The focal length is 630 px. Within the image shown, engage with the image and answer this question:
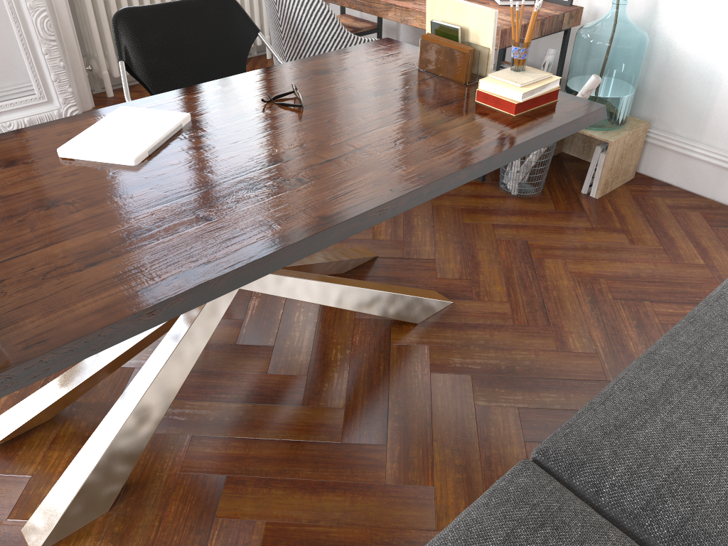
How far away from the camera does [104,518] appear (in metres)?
1.64

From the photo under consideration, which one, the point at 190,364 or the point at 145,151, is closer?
the point at 145,151

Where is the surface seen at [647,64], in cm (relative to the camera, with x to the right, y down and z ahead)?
(137, -108, 305)

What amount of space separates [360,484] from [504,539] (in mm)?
613

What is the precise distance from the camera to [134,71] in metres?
2.47

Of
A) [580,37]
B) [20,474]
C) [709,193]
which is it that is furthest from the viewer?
[709,193]

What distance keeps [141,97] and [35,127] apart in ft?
8.14

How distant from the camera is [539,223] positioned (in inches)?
112

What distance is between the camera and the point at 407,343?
2195mm

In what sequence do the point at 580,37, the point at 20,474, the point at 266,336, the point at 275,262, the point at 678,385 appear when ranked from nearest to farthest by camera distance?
1. the point at 275,262
2. the point at 678,385
3. the point at 20,474
4. the point at 266,336
5. the point at 580,37

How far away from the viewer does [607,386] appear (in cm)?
158

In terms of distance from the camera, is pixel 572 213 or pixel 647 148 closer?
pixel 572 213

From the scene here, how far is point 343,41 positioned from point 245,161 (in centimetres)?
154

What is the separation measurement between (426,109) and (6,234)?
1.20 m

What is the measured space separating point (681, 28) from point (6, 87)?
3.54m

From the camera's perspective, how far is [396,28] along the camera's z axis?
4194mm

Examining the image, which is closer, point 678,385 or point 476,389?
point 678,385

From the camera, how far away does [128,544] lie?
1585 mm

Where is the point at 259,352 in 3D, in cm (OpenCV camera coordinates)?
(-36, 22, 215)

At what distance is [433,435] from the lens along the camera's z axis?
73.6 inches

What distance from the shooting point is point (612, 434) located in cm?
139

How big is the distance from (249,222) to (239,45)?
1.66 meters

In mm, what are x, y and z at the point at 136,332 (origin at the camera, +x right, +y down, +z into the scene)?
(-410, 82, 1139)
